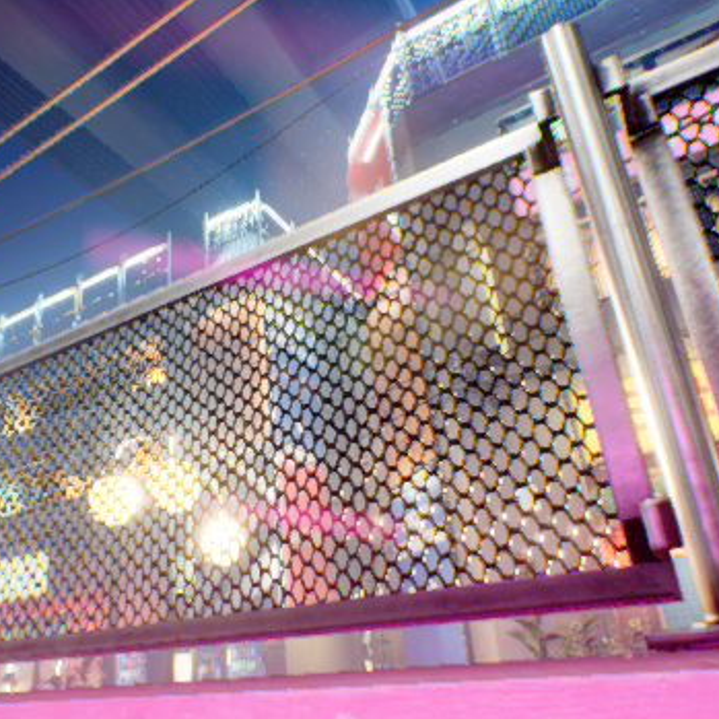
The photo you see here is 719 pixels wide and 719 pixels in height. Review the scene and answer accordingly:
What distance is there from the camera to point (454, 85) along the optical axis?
15.3 metres

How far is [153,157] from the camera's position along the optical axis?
31.2 meters

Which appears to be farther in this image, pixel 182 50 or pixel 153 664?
pixel 153 664

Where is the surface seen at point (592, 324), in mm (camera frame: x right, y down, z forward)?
(495, -68, 1547)

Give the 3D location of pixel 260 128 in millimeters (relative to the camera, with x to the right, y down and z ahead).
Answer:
(-5013, -10990, 32355)

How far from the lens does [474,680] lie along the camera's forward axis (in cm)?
91

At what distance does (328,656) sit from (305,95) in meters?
23.1

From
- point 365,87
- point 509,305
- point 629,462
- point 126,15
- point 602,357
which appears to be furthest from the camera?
point 365,87

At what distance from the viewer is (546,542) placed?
36.3 feet

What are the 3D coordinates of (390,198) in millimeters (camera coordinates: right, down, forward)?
(70, -443, 1924)

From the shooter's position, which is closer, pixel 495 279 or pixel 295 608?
pixel 295 608

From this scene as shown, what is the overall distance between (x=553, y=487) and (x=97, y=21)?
2584 cm

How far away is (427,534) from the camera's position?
12799mm

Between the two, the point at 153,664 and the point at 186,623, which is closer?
the point at 186,623

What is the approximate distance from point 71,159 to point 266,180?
10.2 meters

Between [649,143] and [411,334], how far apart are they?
12.5m

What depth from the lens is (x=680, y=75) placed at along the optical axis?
5.50 ft

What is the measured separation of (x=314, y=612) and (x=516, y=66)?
1507 centimetres

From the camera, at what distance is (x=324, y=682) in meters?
1.00

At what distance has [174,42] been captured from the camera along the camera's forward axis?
27775 millimetres

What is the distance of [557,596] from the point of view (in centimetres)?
137

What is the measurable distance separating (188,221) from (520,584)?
128ft

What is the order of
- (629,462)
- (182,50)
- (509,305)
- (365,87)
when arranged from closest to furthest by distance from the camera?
(629,462)
(182,50)
(509,305)
(365,87)
